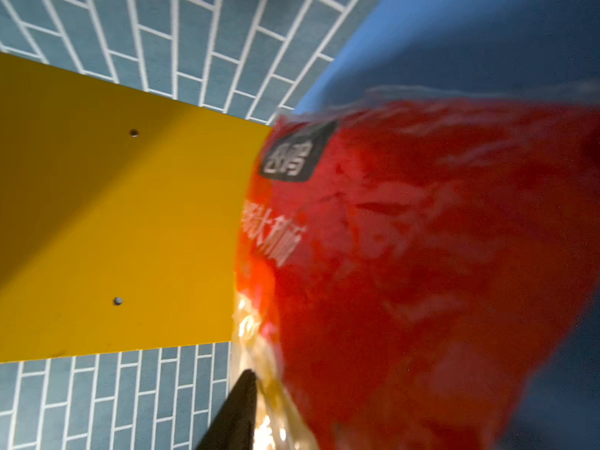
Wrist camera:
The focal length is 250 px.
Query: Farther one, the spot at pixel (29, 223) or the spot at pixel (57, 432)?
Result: the spot at pixel (57, 432)
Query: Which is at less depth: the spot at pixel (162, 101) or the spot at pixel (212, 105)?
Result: the spot at pixel (162, 101)
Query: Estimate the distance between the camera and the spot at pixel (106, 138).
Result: approximately 202 mm
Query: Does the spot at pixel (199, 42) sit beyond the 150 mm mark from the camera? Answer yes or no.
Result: yes
